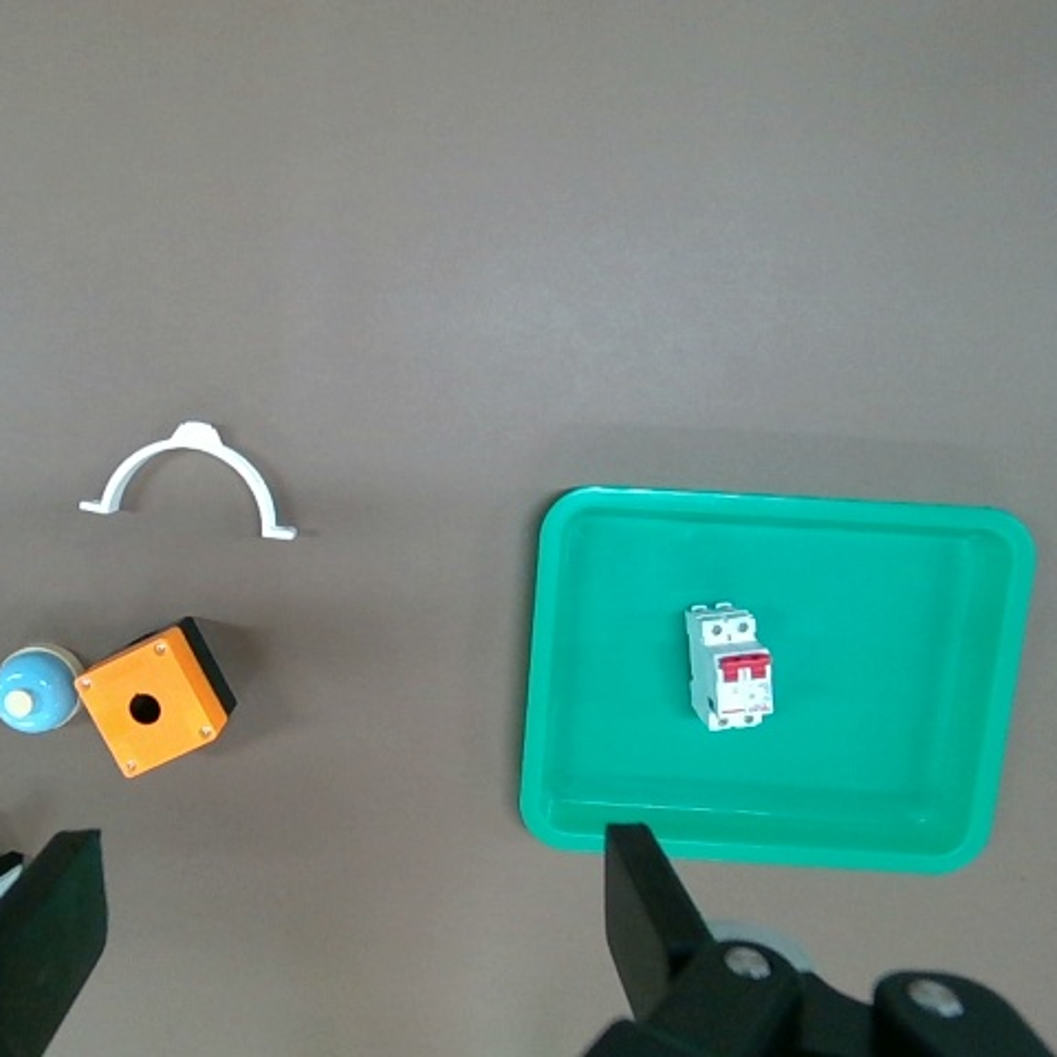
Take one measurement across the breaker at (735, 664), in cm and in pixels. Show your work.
Physical size: about 5.4 cm
Edge pixels: (691, 668), (770, 662)
Size in the image = sqrt((770 - 691)^2 + (668 - 662)^2) = 79 px
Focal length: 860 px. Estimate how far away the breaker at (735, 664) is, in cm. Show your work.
Depth = focal length * physical size / size in the image = 860 * 5.4 / 79 = 58.8 cm
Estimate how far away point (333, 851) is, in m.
0.652
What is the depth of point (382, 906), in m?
0.658
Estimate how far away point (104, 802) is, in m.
0.654
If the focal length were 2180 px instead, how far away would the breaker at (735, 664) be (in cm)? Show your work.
Depth = focal length * physical size / size in the image = 2180 * 5.4 / 79 = 149.0 cm
